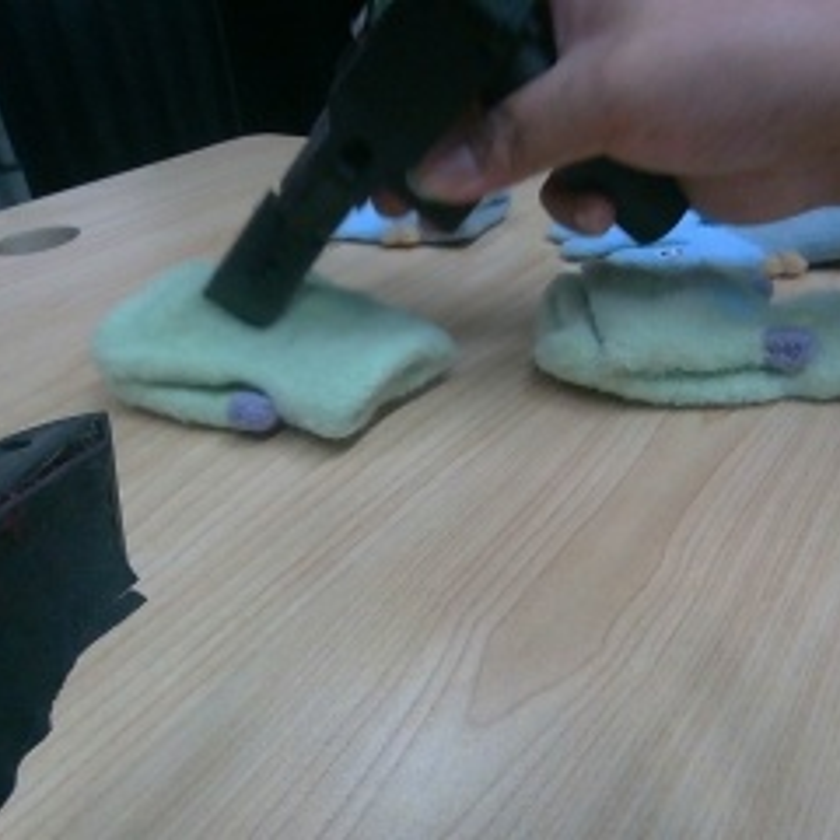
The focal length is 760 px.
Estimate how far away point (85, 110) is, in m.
1.497
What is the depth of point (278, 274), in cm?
23.8
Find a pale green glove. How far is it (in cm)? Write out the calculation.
Position in the image: (309, 372)
Edge pixels: (100, 332), (440, 374)
Size in pixels = √((440 - 100)² + (374 - 332)²) = 343 px
Real size ≈ 11.5 cm
Depth = focal length · real size / size in pixels = 760 · 11.5 / 343 = 25.5 cm
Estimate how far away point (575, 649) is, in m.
0.165
